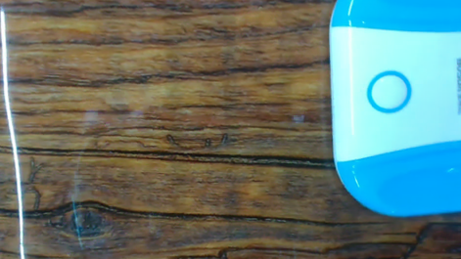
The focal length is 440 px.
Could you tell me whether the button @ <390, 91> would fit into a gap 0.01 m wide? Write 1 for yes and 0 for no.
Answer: 0
